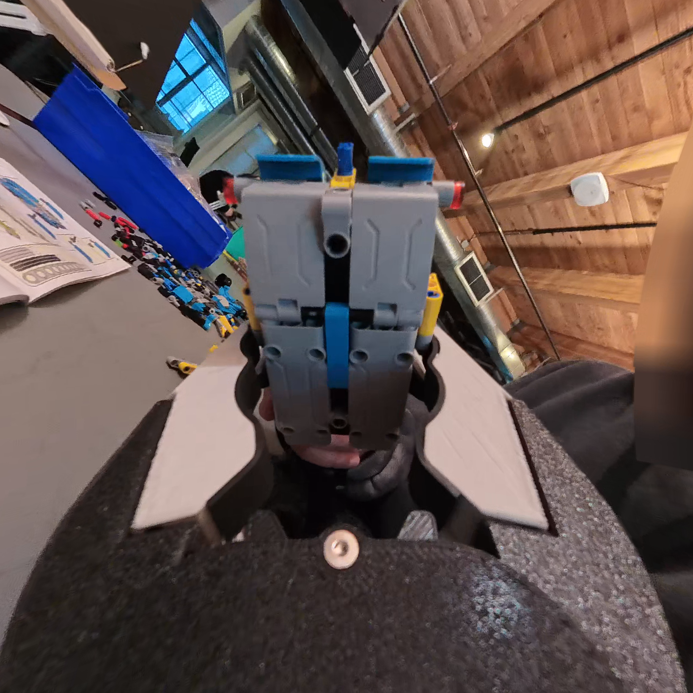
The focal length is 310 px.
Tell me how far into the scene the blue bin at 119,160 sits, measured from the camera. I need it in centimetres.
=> approximately 47.1 cm
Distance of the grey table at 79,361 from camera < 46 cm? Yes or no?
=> yes
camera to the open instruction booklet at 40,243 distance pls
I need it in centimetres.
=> approximately 22.0 cm
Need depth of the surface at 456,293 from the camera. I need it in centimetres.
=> approximately 455.0 cm
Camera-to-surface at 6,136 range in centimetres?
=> approximately 33.7 cm
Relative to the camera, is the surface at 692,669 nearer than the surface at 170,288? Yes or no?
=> yes
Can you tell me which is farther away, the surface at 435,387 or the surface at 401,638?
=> the surface at 435,387
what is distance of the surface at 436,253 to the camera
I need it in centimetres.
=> approximately 427.2 cm
